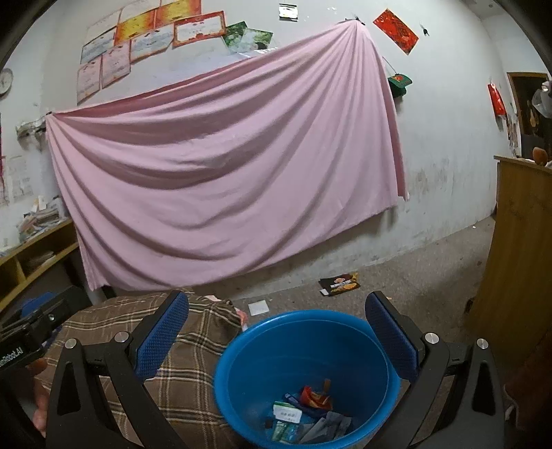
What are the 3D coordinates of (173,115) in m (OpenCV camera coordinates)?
(-0.436, -0.495, 0.747)

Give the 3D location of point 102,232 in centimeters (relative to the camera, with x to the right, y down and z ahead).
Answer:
(-82.0, 0.9, 77.8)

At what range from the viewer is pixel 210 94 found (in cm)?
75.2

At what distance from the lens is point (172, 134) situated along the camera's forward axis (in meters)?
0.789

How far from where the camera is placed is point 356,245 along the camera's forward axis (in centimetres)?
115.0

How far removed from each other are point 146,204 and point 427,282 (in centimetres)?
148.8

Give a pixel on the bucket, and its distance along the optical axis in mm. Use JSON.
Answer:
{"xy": [293, 345], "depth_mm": 369}

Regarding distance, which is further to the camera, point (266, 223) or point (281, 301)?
point (281, 301)

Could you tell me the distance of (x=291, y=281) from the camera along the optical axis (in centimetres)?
116.1

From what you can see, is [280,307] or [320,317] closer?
[320,317]

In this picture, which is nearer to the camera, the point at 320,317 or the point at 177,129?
the point at 320,317

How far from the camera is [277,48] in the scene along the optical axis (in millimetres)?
745

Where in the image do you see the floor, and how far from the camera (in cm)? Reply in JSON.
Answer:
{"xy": [414, 269], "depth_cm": 105.9}

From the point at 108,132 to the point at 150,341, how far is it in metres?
1.096

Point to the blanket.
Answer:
(172,345)

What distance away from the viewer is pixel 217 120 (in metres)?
0.805

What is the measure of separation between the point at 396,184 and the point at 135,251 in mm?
1338

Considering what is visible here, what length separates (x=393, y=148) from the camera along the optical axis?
902mm

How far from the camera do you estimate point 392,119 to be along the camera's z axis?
854 mm

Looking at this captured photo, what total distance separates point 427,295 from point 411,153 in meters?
0.814
